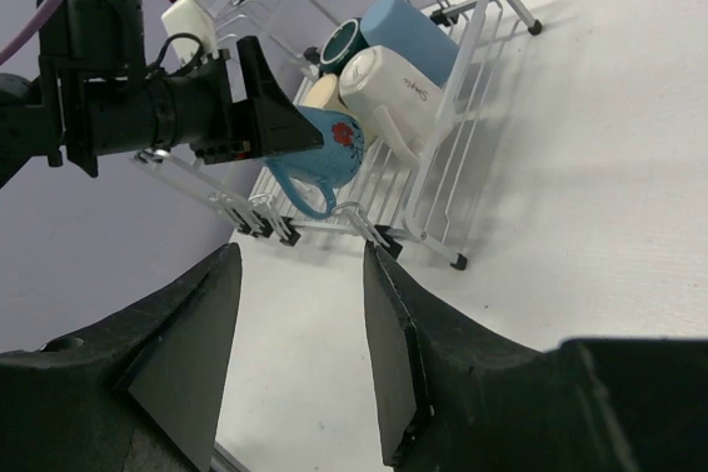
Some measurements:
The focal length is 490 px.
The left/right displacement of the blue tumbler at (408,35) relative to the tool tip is 10.2cm right.
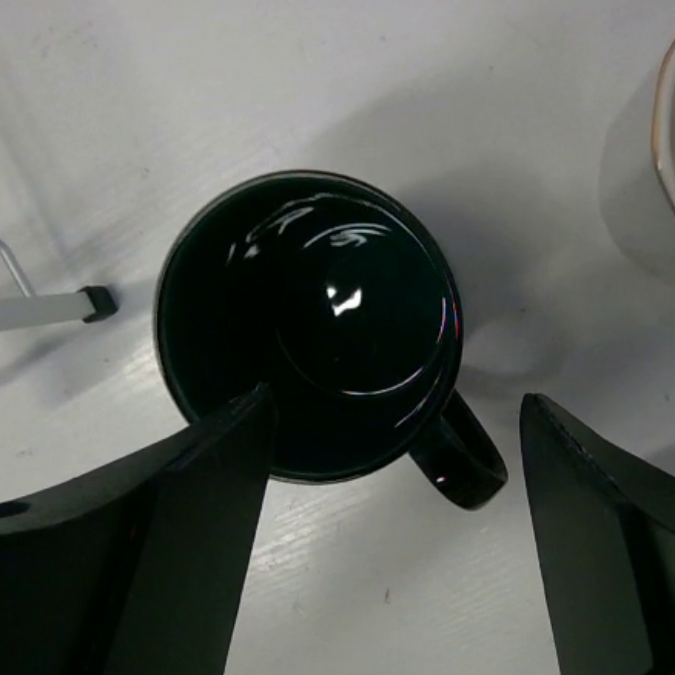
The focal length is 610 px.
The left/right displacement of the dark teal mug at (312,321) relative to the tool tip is 3.8cm left.
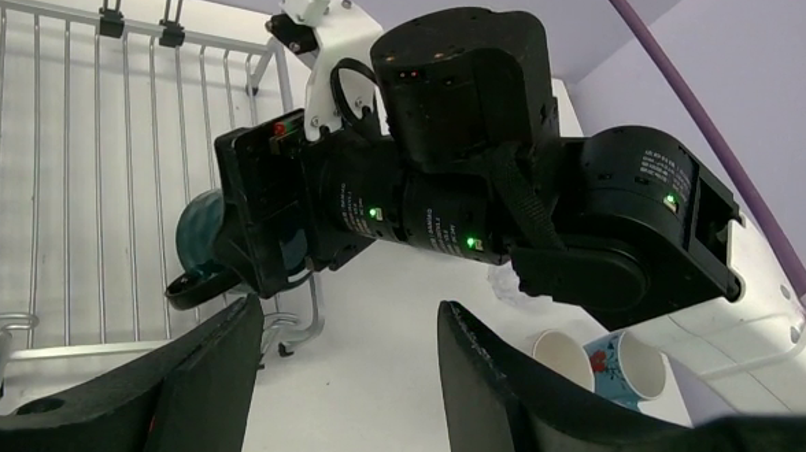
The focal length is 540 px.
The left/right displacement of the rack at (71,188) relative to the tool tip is 26.1cm left.
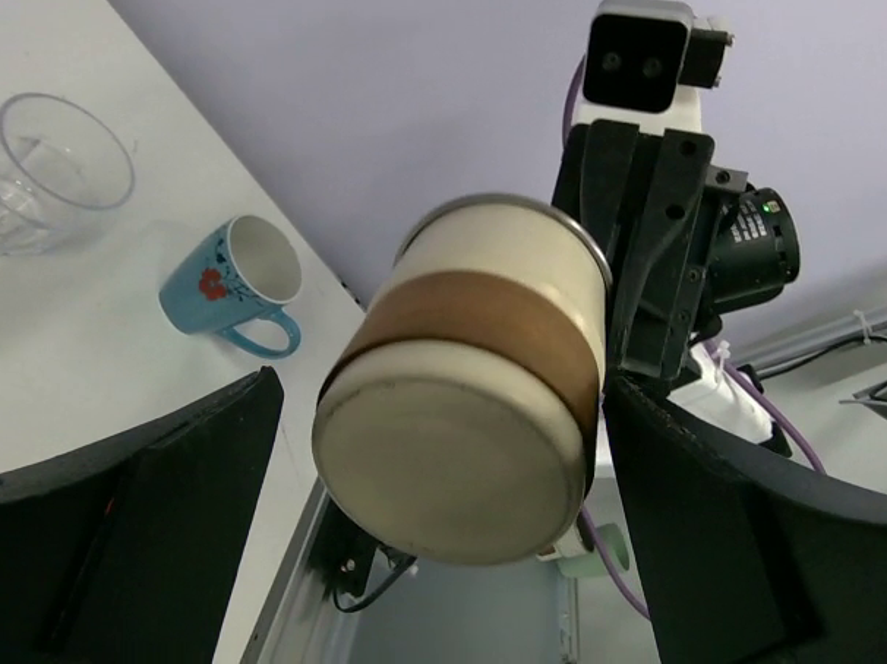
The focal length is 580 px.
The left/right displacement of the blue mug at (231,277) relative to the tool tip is 17.4cm left.
